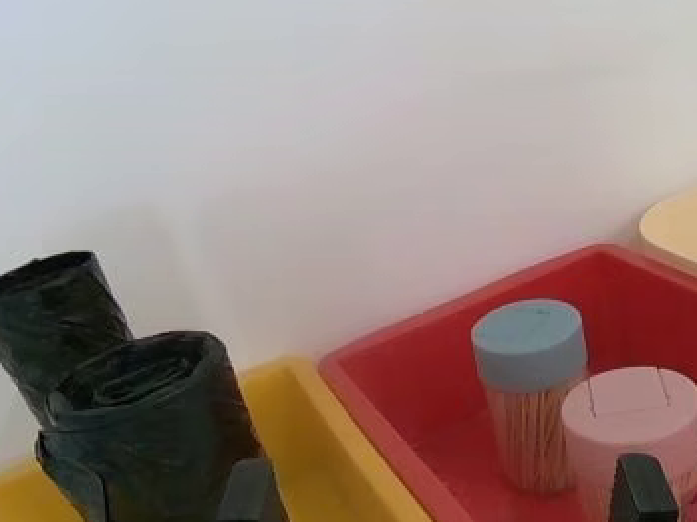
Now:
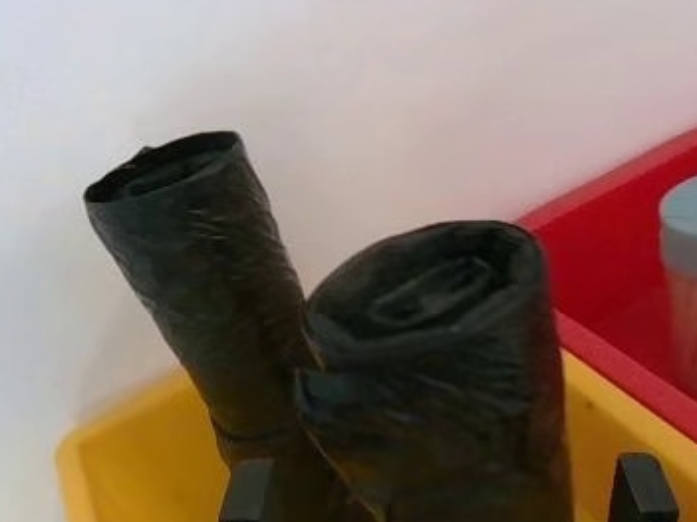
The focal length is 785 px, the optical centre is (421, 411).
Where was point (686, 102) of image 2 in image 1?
[540, 240]
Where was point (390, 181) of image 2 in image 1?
[265, 294]
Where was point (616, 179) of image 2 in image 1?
[472, 302]
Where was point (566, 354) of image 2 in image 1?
[371, 449]
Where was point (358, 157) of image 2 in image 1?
[236, 274]
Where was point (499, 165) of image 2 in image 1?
[365, 286]
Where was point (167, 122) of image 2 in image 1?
[71, 238]
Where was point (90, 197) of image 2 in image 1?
out of view
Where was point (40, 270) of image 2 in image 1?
out of view
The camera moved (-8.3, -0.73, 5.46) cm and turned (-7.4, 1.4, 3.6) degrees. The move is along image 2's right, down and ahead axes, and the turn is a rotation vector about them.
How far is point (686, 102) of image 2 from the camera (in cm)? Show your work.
Same point in image 1: (540, 240)
Lens distortion: small
Corrected for the turn = (540, 240) rotated by (7.4, -1.4, -3.6) degrees = (510, 124)
Parallax in x = 510 - 686 = -176 px
Pixels from centre = 510 - 421 = 89 px
Depth = (focal length * move right - pixels from centre * move ahead) / parallax = (785 * (-8.3) - 89 * 5.46) / (-176) = (-6515.5 - 485.94) / (-176) = -7001.44 / (-176) = 39.8 cm
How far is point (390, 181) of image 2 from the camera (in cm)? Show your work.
Same point in image 1: (265, 294)
Lens distortion: small
Corrected for the turn = (265, 294) rotated by (7.4, -1.4, -3.6) degrees = (230, 198)
Parallax in x = 230 - 390 = -160 px
Pixels from centre = 230 - 421 = -191 px
Depth = (focal length * move right - pixels from centre * move ahead) / parallax = (785 * (-8.3) - (-191) * 5.46) / (-160) = (-6515.5 - (-1042.86)) / (-160) = -5472.64 / (-160) = 34.2 cm
